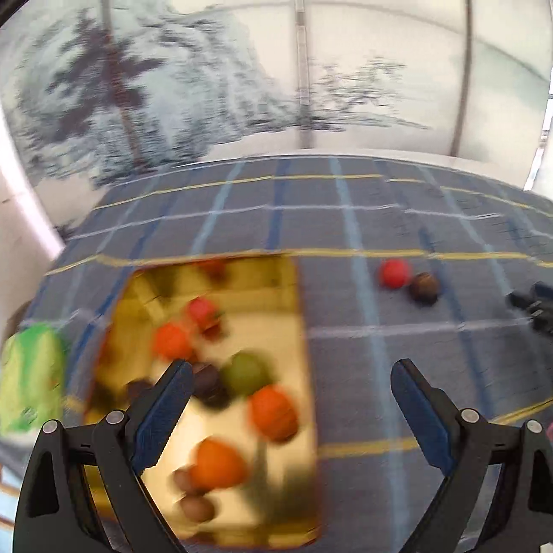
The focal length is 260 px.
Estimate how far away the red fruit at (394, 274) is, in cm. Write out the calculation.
True span: about 3.2 cm
Opposite edges: (394, 258), (394, 289)
Span in pixels = 289 - 258 = 31 px
Distance from the camera = focal length * true span / span in pixels = 260 * 3.2 / 31 = 26.8 cm
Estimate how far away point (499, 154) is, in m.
0.64
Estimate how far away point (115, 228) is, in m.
0.40
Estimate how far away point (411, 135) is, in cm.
63.9
